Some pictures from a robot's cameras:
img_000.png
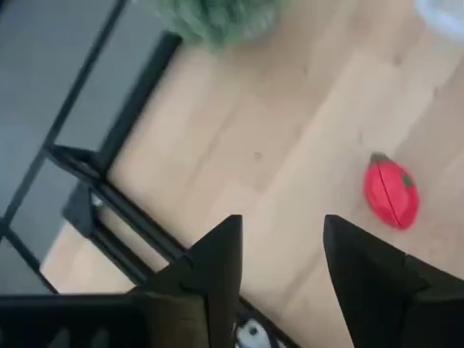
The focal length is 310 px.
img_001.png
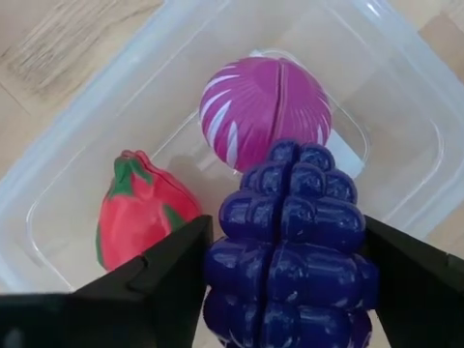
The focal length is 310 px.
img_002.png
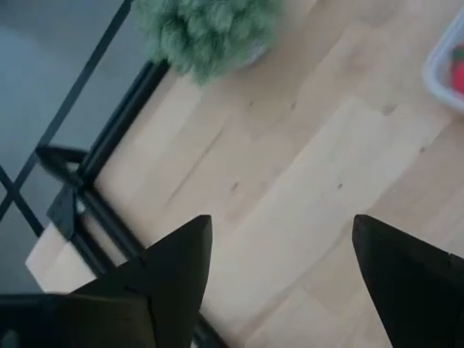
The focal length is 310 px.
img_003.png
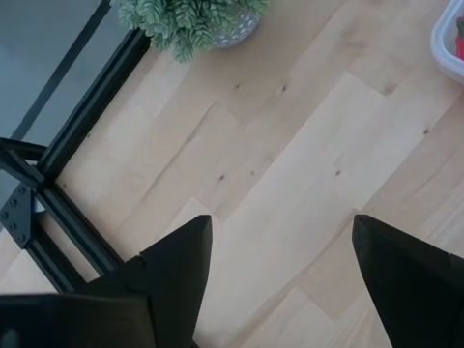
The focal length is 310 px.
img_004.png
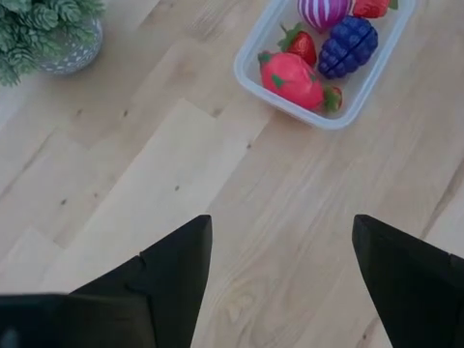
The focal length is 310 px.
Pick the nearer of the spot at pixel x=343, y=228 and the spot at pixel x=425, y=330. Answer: the spot at pixel x=425, y=330
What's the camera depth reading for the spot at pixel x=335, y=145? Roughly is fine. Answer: 31 cm
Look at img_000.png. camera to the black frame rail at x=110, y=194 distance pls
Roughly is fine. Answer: 43 cm
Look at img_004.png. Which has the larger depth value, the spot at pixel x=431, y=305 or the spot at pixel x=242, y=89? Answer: the spot at pixel x=242, y=89
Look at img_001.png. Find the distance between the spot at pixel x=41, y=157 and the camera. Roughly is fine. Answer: 18 cm
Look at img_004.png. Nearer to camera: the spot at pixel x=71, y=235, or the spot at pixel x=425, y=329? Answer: the spot at pixel x=425, y=329
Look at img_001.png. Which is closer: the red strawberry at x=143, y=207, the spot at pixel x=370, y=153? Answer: the red strawberry at x=143, y=207
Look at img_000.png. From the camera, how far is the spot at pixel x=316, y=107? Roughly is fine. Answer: 35 cm
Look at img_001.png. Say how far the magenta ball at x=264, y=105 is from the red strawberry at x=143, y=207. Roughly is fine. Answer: 6 cm
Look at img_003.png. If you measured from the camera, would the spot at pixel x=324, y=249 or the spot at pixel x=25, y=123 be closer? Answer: the spot at pixel x=324, y=249
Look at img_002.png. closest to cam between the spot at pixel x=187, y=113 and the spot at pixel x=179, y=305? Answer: the spot at pixel x=179, y=305
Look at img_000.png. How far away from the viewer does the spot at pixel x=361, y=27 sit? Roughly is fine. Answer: 33 cm
